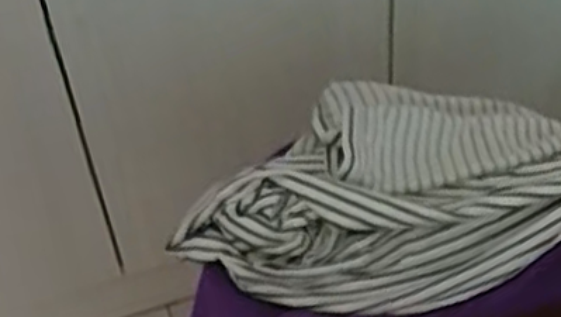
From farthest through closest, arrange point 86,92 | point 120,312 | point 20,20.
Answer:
point 120,312, point 86,92, point 20,20

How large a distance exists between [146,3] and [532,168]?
0.444 metres

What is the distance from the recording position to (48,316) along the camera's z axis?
4.108ft

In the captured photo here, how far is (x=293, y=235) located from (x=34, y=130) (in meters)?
0.445

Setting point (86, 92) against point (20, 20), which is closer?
point (20, 20)

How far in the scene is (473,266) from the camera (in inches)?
28.19

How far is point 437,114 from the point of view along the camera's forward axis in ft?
2.547

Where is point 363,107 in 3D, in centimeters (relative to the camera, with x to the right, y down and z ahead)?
(6.7, -4.1, 75.8)

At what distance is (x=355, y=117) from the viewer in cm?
74.8

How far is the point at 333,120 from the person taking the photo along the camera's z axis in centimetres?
77.6

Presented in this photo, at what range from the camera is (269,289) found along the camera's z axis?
71.3cm

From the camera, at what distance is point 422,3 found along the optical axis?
1073 millimetres

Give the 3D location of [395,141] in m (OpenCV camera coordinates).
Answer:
(0.091, -0.013, 0.748)

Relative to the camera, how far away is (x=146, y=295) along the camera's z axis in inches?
51.12

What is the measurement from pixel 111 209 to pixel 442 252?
56.2 centimetres

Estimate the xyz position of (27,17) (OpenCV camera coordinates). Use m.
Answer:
(-0.228, -0.127, 0.849)

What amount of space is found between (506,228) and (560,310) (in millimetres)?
279

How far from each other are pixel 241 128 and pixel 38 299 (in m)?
0.360

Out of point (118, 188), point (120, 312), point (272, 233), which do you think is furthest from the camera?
point (120, 312)

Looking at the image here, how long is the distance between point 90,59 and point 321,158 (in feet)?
1.161

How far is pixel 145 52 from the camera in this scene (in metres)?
1.031

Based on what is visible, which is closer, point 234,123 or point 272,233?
point 272,233

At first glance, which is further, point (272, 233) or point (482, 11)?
point (482, 11)
